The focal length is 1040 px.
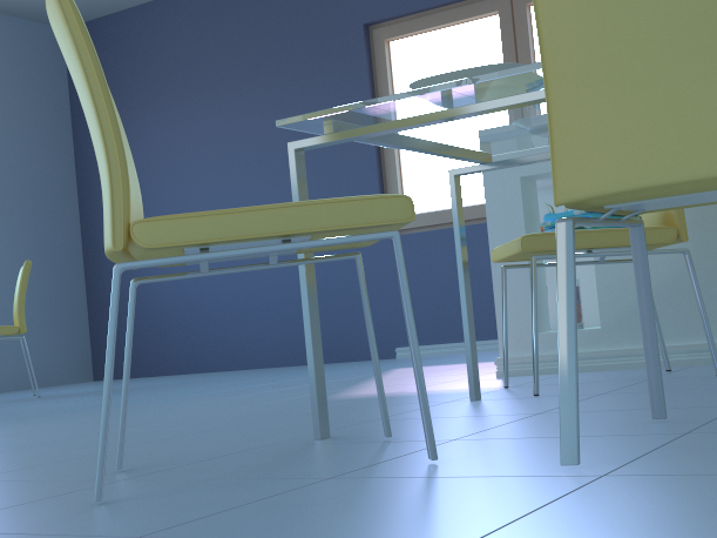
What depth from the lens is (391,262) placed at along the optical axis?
6.07 metres

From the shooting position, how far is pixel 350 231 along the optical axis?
1502 millimetres

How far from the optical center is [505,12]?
18.8 ft

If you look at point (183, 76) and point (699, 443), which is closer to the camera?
point (699, 443)

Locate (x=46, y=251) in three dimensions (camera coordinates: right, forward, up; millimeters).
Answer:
(-2108, 7209, 113)

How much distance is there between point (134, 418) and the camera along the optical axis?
3018mm

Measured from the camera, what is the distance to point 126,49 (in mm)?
7230

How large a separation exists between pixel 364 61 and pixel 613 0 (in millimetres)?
5009

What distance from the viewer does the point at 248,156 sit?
665 cm

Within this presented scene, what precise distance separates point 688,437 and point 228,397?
2.40 metres

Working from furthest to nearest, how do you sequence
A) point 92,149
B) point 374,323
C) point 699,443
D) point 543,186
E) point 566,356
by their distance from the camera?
point 92,149
point 374,323
point 543,186
point 699,443
point 566,356

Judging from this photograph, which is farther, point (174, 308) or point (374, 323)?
point (174, 308)

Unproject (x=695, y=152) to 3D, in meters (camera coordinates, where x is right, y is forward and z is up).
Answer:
(0.40, 1.22, 0.14)

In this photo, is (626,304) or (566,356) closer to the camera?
(566,356)

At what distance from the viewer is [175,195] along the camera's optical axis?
6.99m

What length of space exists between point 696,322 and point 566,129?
180cm

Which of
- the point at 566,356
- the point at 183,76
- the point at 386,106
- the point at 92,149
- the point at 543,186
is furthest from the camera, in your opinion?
the point at 92,149

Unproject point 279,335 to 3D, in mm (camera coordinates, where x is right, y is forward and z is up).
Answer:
(-487, 6524, -414)

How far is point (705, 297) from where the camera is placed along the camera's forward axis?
2.92 metres

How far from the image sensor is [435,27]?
5.97 meters

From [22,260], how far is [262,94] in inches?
77.5

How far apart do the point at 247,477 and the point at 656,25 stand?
83 cm

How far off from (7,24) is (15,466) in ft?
19.0
